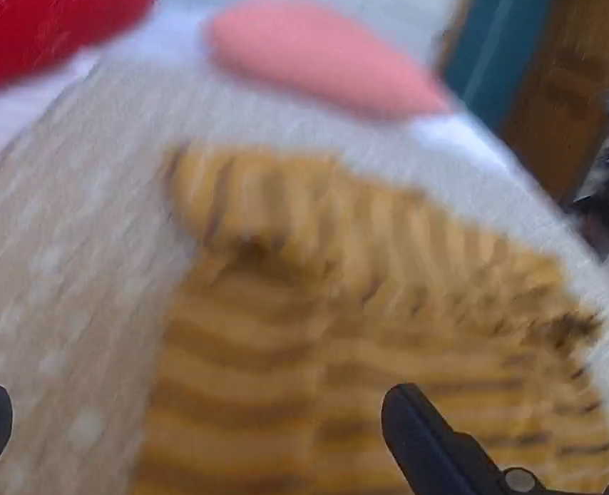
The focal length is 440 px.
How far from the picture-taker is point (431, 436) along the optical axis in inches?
3.40

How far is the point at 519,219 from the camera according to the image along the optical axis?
608 millimetres

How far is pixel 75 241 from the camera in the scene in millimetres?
248

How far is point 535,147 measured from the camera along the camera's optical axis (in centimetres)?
262.5

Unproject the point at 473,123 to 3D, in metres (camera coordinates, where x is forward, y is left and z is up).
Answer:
(1.096, -0.470, 0.326)

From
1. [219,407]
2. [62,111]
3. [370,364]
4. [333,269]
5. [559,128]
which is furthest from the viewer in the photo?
[559,128]

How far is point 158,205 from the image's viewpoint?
31.1cm

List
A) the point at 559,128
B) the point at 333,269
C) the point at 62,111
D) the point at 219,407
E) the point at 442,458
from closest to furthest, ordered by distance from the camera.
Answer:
the point at 442,458, the point at 219,407, the point at 333,269, the point at 62,111, the point at 559,128

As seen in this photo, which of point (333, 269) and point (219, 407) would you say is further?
point (333, 269)

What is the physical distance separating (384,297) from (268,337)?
0.097 metres

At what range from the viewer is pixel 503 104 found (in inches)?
116.40

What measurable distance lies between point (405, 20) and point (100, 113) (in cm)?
195.2

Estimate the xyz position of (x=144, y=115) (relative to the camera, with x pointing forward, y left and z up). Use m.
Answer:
(0.423, 0.163, 0.140)

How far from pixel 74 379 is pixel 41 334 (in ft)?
0.107

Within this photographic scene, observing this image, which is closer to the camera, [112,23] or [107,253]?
[107,253]

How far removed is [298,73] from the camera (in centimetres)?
59.6

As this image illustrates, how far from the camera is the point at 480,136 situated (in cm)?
99.8

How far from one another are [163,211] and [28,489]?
8.53 inches

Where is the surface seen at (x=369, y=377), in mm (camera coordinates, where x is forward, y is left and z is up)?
(244, -40, -74)

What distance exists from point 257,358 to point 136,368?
0.064 metres

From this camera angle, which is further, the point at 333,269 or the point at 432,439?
the point at 333,269

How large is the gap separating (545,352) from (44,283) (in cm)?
38.5

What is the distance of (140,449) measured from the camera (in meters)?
0.165
